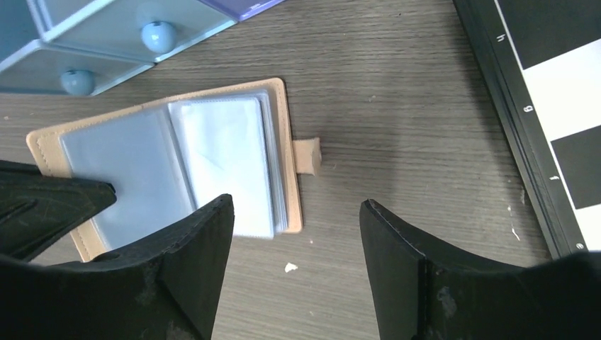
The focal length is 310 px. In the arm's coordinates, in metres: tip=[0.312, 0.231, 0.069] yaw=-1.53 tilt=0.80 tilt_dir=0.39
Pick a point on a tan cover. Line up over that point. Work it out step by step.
Tan cover: pixel (45, 137)
Where the gripper would land: (326, 184)
Gap right in the image ≈ -0.123 m
Gap up in the image ≈ 0.032 m
Image right, in the arm's axes = (cos(yaw), sin(yaw)) = (cos(-1.53), sin(-1.53)) = (0.041, -0.999)
Image up, in the arm's axes = (-sin(yaw), cos(yaw)) = (0.999, 0.041)
Move = gap right * image right + gap up * image up = -0.123 * (0.041, -0.999) + 0.032 * (0.999, 0.041) = (0.027, 0.124) m
Goal = tip + move = (0.312, 0.231) + (0.027, 0.124) = (0.339, 0.355) m
Distance to move = sqrt(0.027^2 + 0.124^2) = 0.127 m
Lined up to begin with (within 0.02 m)? 0.127 >= 0.02, so no
